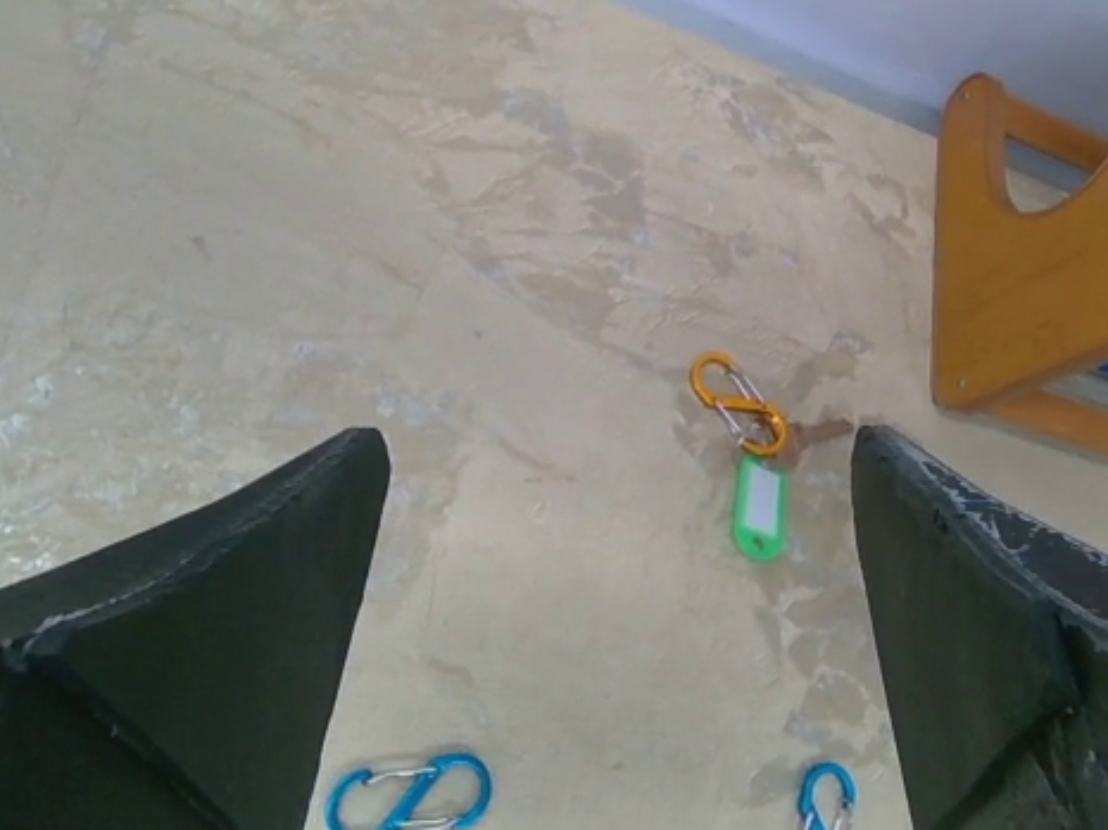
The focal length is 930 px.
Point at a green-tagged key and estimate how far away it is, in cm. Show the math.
Location: (759, 529)
Edges: (759, 460), (759, 560)
Apparent span = 560 − 460 = 100 px
Real span ≈ 4.2 cm
Distance = focal length × real span ÷ apparent span = 930 × 4.2 ÷ 100 = 39.1 cm
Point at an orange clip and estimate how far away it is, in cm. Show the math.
Location: (747, 405)
Edges: (695, 359), (781, 451)
Apparent span = √((781 − 695)² + (451 − 359)²) = 126 px
Real span ≈ 5.4 cm
Distance = focal length × real span ÷ apparent span = 930 × 5.4 ÷ 126 = 39.9 cm
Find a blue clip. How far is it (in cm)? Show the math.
Location: (422, 778)
Edges: (327, 815), (491, 786)
Apparent span = √((491 − 327)² + (815 − 786)²) = 167 px
Real span ≈ 5.2 cm
Distance = focal length × real span ÷ apparent span = 930 × 5.2 ÷ 167 = 29.0 cm
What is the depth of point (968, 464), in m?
0.44
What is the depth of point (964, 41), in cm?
49.5
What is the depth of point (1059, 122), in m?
0.51
